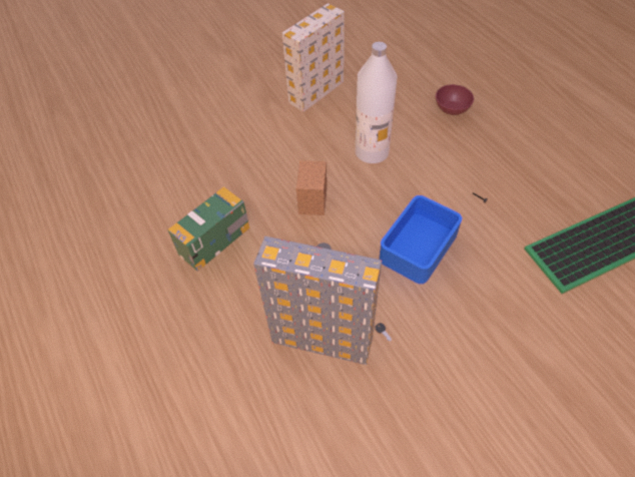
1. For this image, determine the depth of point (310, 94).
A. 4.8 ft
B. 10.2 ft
A
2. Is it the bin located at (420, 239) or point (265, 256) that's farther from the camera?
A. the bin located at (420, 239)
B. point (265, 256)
A
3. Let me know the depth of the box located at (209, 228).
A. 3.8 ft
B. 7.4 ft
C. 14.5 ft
A
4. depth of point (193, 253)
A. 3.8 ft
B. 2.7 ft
A
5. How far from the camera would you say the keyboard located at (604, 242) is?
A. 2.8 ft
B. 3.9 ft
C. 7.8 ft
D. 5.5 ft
B
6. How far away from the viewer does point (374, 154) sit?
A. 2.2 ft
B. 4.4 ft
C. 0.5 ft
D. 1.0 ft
B
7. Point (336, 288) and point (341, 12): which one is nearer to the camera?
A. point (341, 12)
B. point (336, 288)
B
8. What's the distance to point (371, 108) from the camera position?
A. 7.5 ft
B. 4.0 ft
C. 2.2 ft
B
